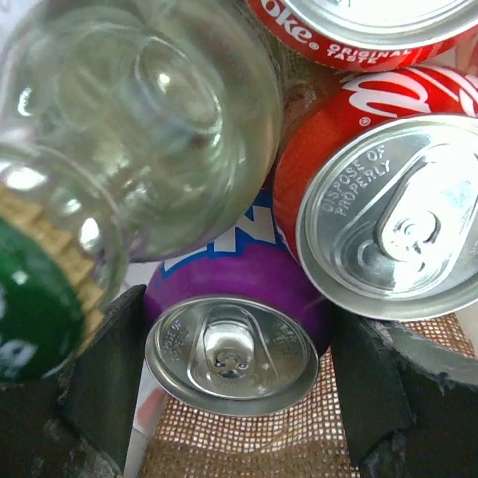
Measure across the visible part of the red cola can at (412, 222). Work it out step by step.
Physical size ≈ 5.8 cm
Edges: (390, 72), (426, 317)
Size in the image = √((426 − 390)² + (317 − 72)²) = 248 px
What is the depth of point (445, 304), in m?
0.095
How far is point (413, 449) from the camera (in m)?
0.070
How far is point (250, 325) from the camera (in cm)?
11.1
